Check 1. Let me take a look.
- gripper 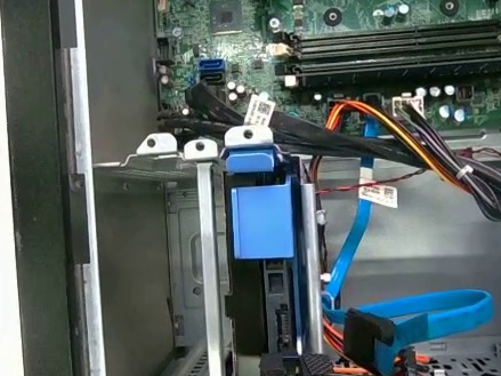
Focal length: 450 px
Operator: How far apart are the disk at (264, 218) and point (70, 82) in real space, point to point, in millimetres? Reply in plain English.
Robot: Roughly 84 mm.
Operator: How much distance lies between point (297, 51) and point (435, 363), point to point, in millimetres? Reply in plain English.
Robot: roughly 222 mm
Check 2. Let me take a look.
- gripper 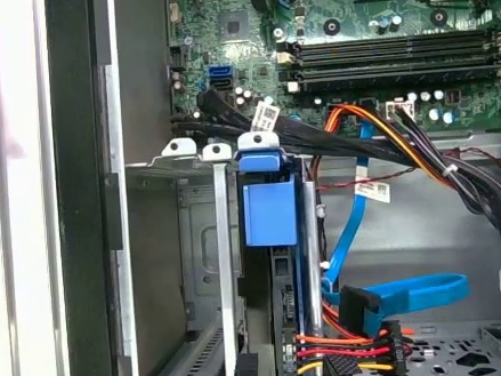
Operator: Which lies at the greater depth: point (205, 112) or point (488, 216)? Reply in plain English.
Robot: Point (205, 112) is more distant.
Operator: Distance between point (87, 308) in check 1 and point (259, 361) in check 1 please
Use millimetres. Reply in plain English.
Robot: Roughly 65 mm in a straight line.
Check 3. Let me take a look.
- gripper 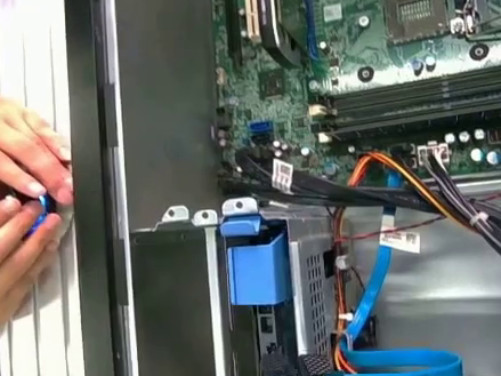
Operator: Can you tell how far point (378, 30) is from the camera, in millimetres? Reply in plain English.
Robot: It's roughly 326 mm from the lens.
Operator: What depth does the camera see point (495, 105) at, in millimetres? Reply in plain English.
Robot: Maybe 285 mm.
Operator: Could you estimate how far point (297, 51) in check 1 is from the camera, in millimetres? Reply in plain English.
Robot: About 294 mm.
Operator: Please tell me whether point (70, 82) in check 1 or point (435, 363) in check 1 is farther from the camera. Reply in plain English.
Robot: Point (435, 363) in check 1, it's more distant.
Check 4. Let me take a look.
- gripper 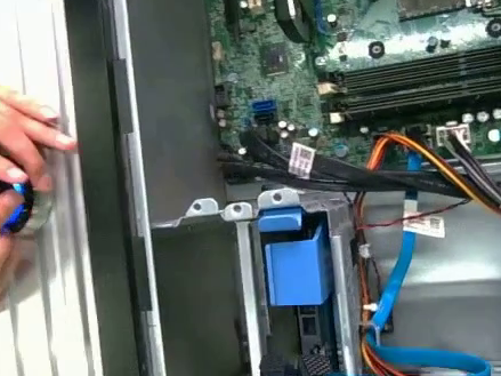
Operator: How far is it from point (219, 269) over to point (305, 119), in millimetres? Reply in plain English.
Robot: approx 123 mm
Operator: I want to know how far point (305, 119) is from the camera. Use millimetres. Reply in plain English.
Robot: It's roughly 324 mm from the lens.
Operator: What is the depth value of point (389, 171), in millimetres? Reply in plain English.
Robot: About 251 mm from the camera.
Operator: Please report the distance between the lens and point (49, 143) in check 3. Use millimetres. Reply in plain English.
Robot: Its depth is about 443 mm.
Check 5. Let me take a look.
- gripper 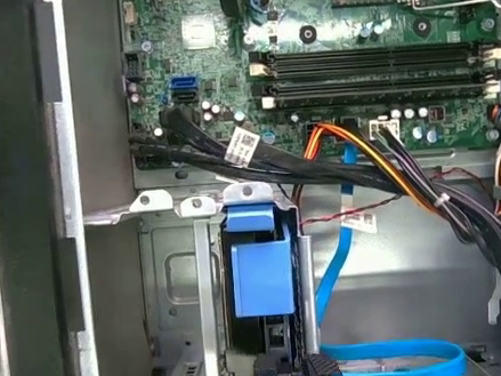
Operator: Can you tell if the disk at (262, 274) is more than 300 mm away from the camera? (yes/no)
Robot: no
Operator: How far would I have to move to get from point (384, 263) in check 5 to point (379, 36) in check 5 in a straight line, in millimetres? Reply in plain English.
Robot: ~155 mm
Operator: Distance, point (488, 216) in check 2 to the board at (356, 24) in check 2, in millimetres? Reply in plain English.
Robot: About 164 mm apart.
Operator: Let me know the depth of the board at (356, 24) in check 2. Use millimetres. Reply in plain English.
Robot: The camera is 325 mm from the board at (356, 24) in check 2.
